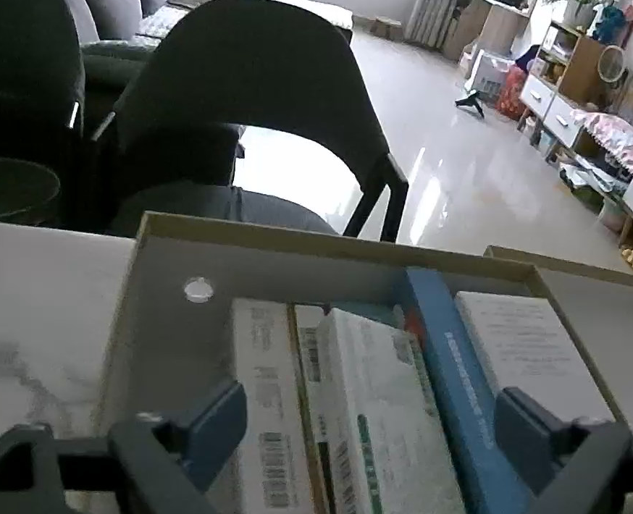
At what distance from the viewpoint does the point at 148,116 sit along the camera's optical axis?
880 mm

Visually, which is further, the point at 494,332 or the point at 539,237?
the point at 539,237

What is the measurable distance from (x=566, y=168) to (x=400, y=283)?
2.78 metres

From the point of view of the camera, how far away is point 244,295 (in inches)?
12.34

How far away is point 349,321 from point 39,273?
0.25m

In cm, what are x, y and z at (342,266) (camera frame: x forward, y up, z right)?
(30.9, -0.5, 1.5)

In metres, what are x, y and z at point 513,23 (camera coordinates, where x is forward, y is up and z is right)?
(3.638, 1.792, 1.455)

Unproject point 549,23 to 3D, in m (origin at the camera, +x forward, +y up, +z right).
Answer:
(2.926, 1.478, 1.421)

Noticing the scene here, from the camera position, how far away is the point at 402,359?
0.831 feet

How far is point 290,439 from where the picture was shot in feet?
0.74

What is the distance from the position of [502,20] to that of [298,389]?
410.7 centimetres

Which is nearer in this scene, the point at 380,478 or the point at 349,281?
the point at 380,478

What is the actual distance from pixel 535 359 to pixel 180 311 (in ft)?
0.66

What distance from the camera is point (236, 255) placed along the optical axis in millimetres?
298

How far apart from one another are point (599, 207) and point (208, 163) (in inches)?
87.37

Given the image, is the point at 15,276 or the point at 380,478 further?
the point at 15,276

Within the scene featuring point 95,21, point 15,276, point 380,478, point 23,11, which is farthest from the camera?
point 95,21

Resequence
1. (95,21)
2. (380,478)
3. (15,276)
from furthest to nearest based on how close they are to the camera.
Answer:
(95,21)
(15,276)
(380,478)

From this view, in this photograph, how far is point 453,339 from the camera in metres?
0.27

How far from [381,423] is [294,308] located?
94mm

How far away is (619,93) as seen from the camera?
2649 millimetres

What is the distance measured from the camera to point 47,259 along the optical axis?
38.3 centimetres

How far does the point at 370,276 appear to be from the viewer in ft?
1.03
